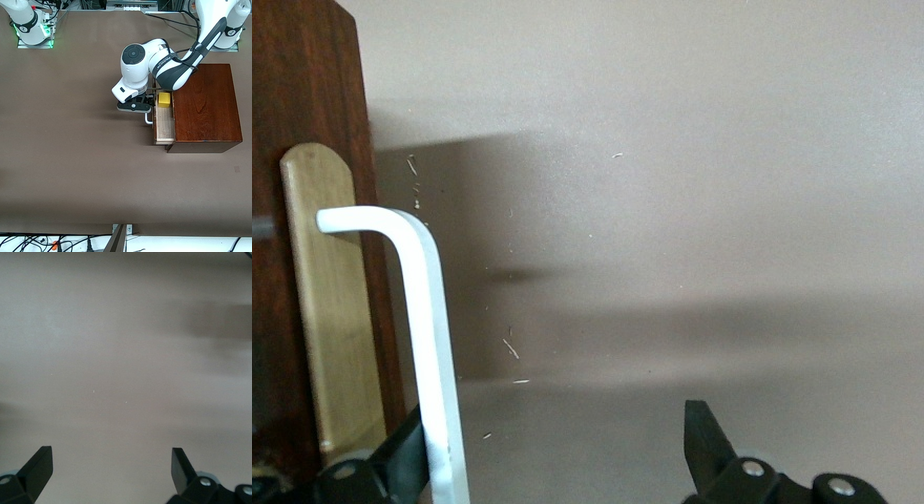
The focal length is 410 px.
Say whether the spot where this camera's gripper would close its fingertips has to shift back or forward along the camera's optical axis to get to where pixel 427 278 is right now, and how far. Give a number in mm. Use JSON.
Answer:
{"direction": "back", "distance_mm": 37}

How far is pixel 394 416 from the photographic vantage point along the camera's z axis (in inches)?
6.56

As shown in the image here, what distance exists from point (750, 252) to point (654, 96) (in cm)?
11.8

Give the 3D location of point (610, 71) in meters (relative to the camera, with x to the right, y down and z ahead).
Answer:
(0.012, -0.119, 0.260)

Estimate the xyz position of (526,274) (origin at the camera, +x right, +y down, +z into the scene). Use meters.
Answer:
(-0.044, 0.012, 0.275)

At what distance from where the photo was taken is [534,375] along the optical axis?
0.921 ft

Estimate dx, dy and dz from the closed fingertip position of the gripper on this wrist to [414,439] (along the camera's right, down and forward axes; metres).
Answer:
(-0.045, -0.005, -0.038)

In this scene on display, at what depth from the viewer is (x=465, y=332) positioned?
0.921 ft

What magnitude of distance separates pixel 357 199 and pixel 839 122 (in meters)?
0.273

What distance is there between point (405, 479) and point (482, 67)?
240 mm

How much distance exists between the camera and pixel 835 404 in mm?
269

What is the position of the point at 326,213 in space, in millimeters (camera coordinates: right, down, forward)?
(-88, -15, 135)

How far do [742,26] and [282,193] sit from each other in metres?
0.261

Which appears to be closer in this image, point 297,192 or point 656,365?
point 297,192

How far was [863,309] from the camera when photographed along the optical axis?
0.263 m

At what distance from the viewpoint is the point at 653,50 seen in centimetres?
25.7

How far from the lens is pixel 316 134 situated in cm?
14.5

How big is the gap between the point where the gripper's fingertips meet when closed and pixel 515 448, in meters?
0.149

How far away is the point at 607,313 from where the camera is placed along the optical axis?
274 mm

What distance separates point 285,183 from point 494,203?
0.484ft

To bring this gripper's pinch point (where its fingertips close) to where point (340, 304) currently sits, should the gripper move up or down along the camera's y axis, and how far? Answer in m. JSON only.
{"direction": "up", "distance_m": 0.046}

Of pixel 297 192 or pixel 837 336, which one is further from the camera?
pixel 837 336

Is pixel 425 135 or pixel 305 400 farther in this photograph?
pixel 425 135

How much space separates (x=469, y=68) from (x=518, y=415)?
0.238 m

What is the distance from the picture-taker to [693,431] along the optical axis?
0.134 metres
